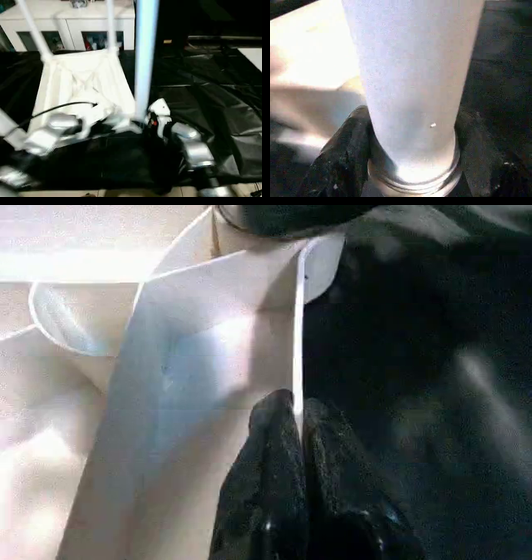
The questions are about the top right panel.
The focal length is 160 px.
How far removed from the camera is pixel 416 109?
58mm

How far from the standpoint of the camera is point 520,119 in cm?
16.0

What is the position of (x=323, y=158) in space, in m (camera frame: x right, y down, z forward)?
(-0.029, 0.022, 0.059)

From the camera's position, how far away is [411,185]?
0.082 m

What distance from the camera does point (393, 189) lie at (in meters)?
0.084

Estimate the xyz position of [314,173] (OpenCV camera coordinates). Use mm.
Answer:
(-30, 25, 55)

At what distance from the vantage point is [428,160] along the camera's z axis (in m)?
0.076

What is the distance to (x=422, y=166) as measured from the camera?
7.8 cm

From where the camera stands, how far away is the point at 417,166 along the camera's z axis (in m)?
0.078

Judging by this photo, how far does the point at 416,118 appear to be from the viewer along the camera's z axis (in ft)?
0.197

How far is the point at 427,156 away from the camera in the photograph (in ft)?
0.245
